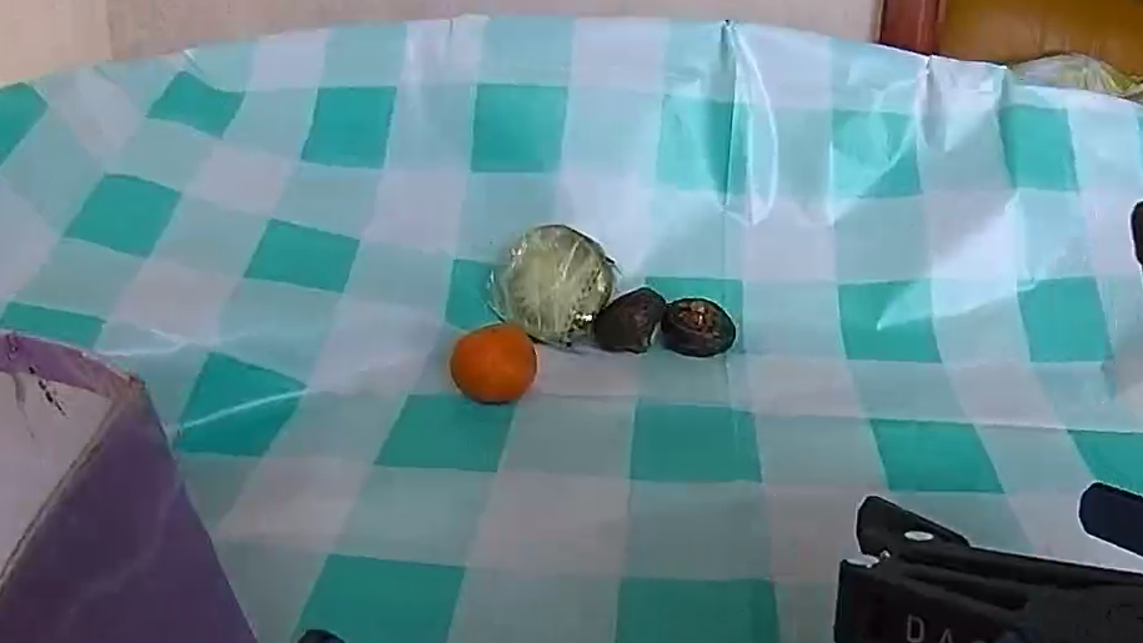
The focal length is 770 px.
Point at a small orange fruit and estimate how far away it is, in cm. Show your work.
Position in the image: (492, 363)
Opposite edges: (449, 363), (536, 363)
Span in the image = 536 - 449 = 87 px
Real span ≈ 4.2 cm
Depth = focal length × real span / span in the image = 770 × 4.2 / 87 = 37.2 cm
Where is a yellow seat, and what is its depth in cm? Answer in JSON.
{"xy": [1013, 9], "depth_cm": 116.8}
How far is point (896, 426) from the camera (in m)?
0.366
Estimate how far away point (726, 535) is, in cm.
29.8
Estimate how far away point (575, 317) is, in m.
0.396
